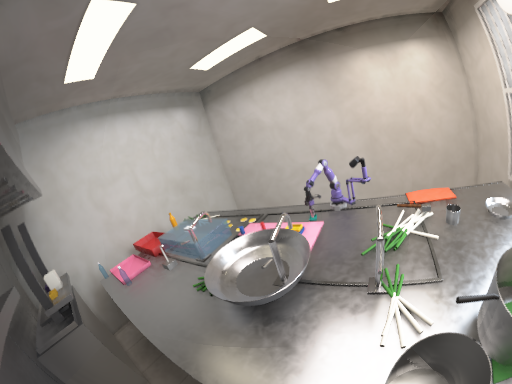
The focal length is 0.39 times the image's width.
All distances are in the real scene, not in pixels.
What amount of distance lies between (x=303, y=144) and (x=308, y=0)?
6.879 ft

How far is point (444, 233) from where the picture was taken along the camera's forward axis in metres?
0.79

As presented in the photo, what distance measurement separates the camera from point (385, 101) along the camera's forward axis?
83.52 inches

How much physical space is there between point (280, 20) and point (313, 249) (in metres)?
2.39

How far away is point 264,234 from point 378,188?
2253 millimetres

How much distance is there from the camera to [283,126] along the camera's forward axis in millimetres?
3045

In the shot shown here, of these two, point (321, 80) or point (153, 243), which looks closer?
point (153, 243)

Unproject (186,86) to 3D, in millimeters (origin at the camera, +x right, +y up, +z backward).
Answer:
(-1227, 1863, -3014)

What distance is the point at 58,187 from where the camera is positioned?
150.1 centimetres

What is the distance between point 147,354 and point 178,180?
8.412 ft

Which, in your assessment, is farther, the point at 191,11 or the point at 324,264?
the point at 191,11

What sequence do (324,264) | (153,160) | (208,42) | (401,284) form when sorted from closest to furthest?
(401,284), (324,264), (208,42), (153,160)

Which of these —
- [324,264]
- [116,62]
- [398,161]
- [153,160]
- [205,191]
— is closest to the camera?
[324,264]

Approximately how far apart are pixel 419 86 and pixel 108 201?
441.3 centimetres

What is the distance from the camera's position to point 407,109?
199.2 centimetres

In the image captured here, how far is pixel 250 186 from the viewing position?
12.577ft

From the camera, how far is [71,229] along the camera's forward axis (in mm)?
1598

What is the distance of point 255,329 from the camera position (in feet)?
2.44

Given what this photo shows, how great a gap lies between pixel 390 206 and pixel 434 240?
22.24 inches

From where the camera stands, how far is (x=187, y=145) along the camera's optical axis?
10.750 feet

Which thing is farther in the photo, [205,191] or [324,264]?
[205,191]

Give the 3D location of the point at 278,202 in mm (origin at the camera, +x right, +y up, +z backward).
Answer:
(416, -194, -3651)

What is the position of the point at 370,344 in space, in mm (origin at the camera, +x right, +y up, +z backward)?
(418, -557, -486)
